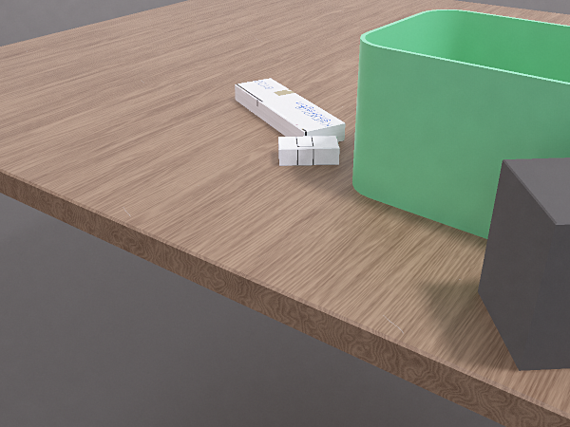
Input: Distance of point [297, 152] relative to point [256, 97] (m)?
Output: 0.145 metres
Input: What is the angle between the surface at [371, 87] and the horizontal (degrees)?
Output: 90°
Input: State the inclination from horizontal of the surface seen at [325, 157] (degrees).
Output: 90°
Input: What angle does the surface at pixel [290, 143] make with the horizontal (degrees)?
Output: 1°
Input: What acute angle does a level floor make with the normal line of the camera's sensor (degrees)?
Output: 30°
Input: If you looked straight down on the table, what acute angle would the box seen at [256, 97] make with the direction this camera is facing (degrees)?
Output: 28°
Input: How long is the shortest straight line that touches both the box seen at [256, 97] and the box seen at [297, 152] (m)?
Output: 0.006 metres
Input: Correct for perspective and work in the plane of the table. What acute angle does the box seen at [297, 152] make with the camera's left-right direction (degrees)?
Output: 2°
